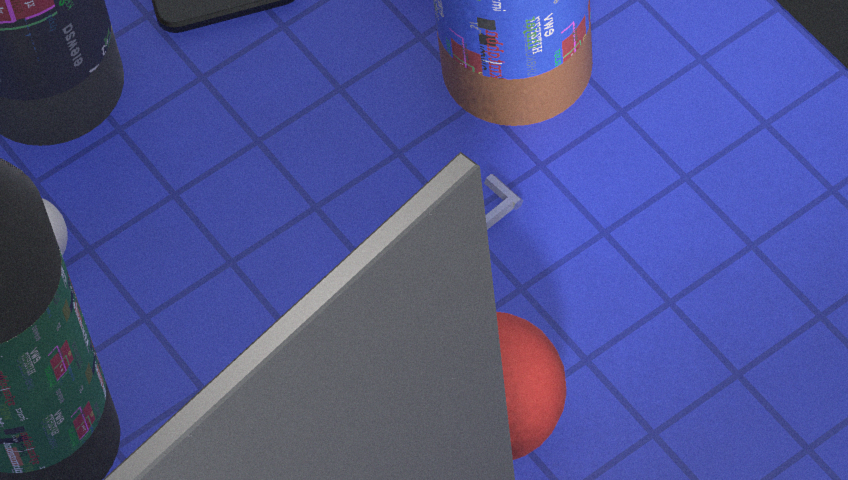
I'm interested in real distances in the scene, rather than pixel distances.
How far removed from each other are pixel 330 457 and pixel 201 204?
52.2 cm

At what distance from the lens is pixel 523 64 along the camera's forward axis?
4.551ft

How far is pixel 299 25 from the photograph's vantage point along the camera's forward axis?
4.837 ft

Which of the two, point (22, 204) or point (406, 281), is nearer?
point (406, 281)

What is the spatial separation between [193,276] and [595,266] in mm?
194

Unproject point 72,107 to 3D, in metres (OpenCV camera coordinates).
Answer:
(-0.174, -0.065, 1.427)

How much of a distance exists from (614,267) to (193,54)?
0.821ft

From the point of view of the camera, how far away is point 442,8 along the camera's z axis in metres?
1.38

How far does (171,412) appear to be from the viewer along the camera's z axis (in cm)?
135.9

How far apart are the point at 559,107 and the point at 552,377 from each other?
0.603 ft

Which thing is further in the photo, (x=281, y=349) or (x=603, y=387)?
(x=603, y=387)

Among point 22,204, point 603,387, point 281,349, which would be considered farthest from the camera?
point 603,387

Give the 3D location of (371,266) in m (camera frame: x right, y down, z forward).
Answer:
(-0.016, 0.008, 0.855)

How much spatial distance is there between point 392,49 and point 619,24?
0.379 feet

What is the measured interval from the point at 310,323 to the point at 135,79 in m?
0.64

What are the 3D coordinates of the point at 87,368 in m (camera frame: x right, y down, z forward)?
(-0.149, 0.057, 1.282)

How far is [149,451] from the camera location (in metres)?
0.83

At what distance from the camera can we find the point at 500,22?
135.8 centimetres

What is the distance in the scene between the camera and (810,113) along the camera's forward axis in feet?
4.66

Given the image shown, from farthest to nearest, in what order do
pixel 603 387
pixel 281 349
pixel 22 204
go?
pixel 603 387 > pixel 22 204 > pixel 281 349

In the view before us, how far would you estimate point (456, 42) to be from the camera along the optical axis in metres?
1.39

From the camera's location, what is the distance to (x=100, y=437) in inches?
52.03
